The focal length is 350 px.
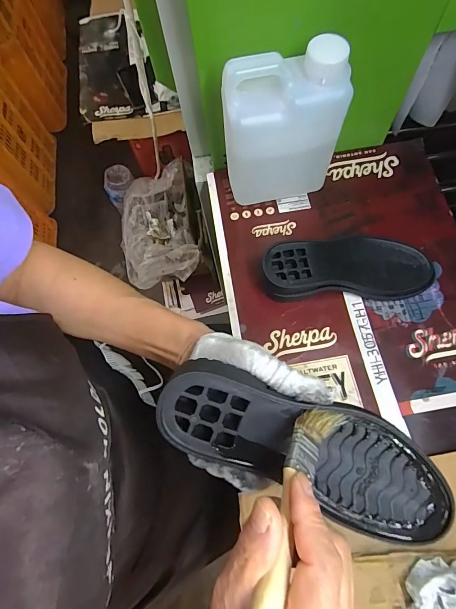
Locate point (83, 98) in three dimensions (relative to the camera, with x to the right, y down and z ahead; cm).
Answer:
(-45.7, -65.7, 111.5)

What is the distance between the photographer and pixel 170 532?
0.392m

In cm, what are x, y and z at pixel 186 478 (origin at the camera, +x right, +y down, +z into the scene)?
(-4.7, 20.0, 41.7)

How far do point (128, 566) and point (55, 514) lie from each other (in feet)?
0.680

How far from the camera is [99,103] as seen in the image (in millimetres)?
1096

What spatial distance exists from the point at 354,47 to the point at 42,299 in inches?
16.68

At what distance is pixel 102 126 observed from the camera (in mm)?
1060

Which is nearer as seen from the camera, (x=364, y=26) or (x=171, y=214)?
(x=364, y=26)

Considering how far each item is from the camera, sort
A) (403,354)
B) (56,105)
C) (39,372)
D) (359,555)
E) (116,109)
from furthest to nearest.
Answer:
1. (56,105)
2. (116,109)
3. (403,354)
4. (359,555)
5. (39,372)

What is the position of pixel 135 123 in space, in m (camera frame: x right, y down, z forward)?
(-0.284, -0.561, 1.076)

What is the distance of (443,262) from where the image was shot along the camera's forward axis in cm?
44.9

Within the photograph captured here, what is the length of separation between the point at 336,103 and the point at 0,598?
434 millimetres

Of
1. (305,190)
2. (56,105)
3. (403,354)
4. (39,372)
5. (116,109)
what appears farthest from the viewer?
(56,105)

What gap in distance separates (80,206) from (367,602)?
195.6 centimetres

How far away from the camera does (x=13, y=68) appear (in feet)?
4.349

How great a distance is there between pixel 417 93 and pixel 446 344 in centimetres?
33.7

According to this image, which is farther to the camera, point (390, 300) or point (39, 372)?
point (390, 300)

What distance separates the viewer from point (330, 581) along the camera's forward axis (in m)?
0.166

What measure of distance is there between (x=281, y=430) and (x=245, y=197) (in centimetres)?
33.2

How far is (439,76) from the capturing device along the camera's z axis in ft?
1.445

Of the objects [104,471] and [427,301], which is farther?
[427,301]

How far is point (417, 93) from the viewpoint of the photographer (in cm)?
45.4

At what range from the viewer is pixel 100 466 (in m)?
0.228
